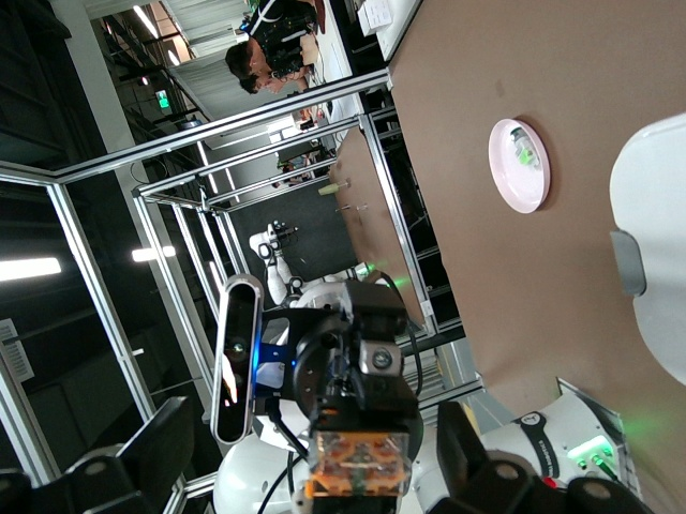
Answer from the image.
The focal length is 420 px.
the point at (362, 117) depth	207.2 centimetres.
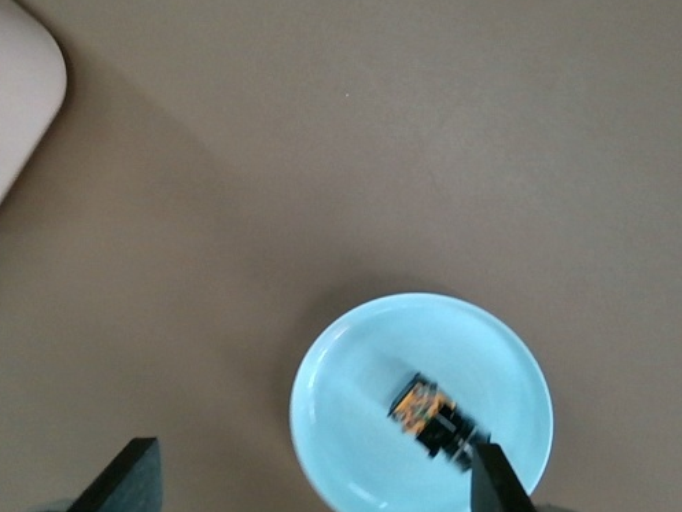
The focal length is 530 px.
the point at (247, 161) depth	39.6 centimetres.
